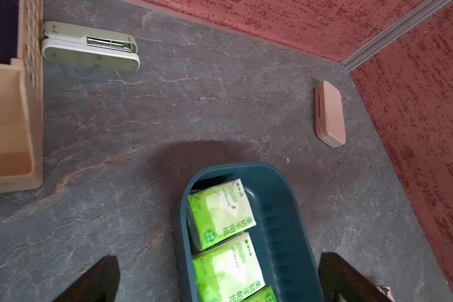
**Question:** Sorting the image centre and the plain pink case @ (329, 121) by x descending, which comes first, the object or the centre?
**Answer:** The object.

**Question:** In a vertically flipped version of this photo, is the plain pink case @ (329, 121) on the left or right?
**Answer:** Right.

